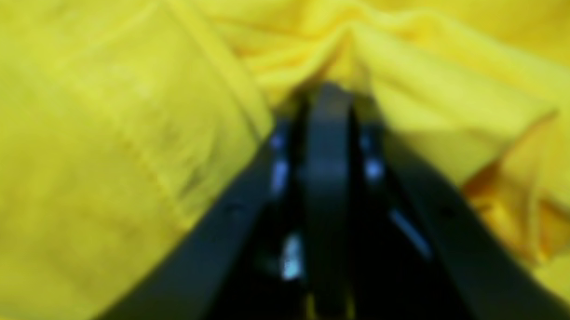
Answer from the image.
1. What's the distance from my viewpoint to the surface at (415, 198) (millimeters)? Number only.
83
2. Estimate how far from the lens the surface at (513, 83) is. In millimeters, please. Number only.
111
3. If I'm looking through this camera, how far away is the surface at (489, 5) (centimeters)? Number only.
12.5
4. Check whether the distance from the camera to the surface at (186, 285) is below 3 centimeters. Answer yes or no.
no
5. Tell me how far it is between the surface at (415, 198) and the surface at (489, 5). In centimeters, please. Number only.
6.9
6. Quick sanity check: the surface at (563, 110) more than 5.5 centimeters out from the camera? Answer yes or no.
yes
